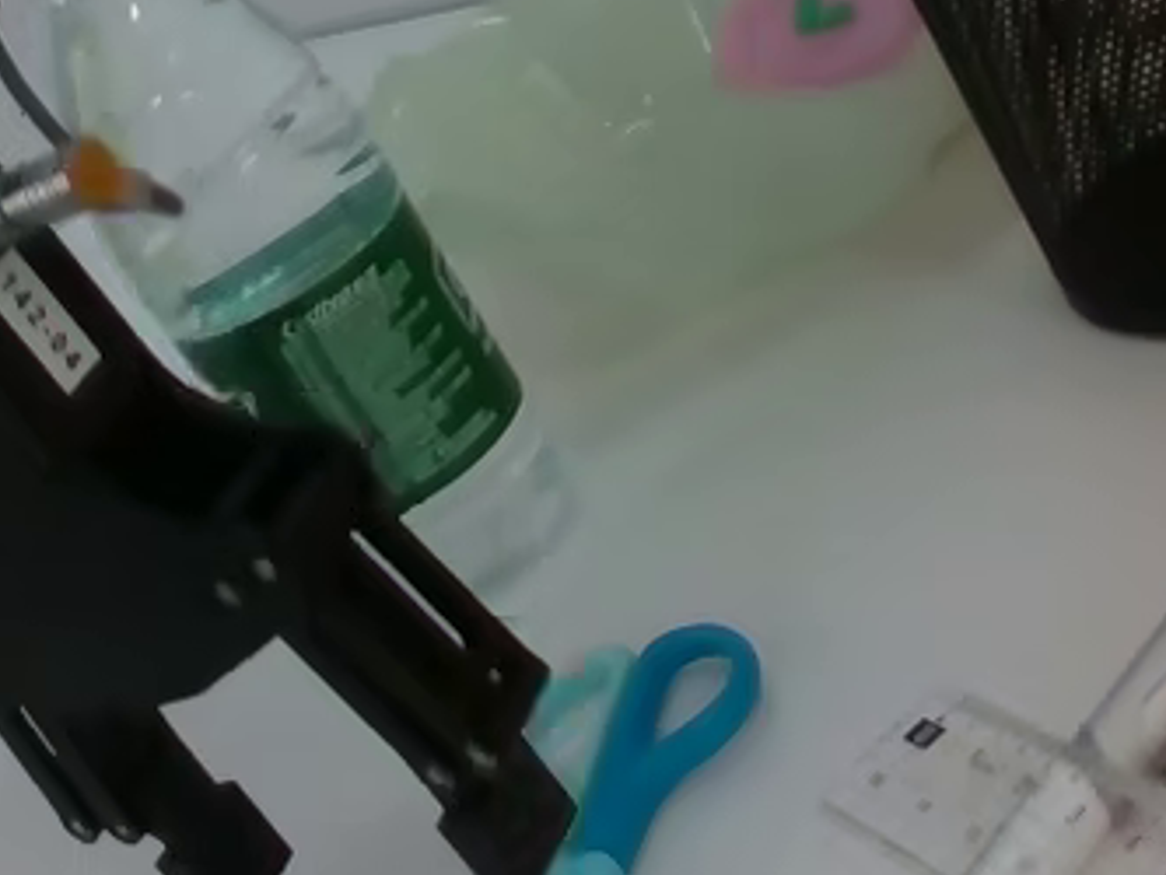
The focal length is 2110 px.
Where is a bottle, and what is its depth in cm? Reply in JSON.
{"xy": [302, 292], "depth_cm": 42.6}
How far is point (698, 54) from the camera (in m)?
0.622
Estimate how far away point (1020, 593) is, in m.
0.357
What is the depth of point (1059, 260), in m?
0.416
